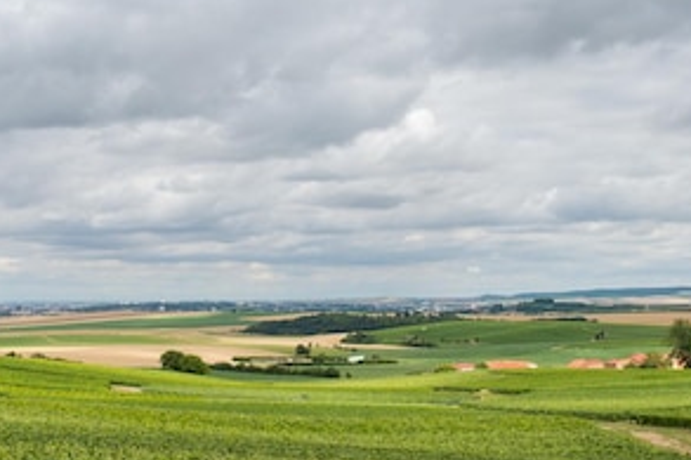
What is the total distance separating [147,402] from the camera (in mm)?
65496

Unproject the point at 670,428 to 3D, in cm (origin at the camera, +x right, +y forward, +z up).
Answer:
(1946, 6096, -1190)

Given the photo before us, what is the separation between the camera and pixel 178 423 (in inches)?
1942

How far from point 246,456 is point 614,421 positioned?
126 ft

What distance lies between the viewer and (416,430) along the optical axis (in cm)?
5263

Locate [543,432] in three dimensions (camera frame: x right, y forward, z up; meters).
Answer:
(10.27, 52.77, -10.56)

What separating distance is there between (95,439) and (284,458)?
24.8 ft

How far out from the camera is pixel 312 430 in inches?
2016

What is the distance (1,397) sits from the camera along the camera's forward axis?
63413 mm

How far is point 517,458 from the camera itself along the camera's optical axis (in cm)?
4013

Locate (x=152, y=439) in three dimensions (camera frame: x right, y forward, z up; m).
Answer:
(-7.22, 37.76, -7.86)

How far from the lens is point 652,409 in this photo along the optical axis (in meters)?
67.9

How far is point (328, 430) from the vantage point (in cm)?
5168

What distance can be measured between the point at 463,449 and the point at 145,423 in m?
15.4

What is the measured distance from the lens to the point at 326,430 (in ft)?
169
